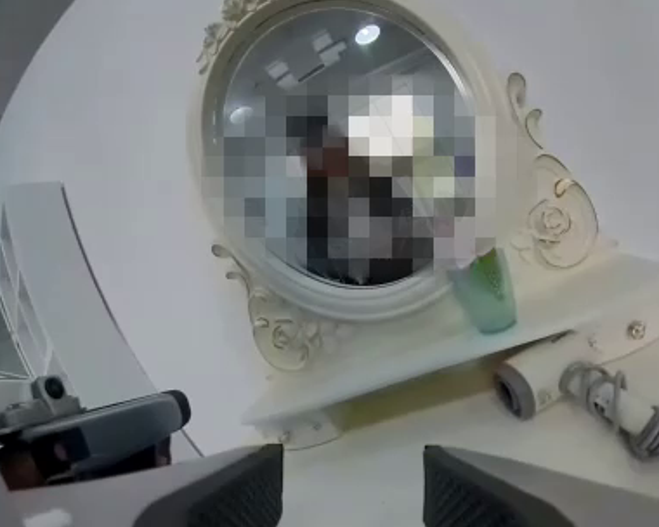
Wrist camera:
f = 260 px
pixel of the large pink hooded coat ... Not visible.
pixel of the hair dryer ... (x=528, y=383)
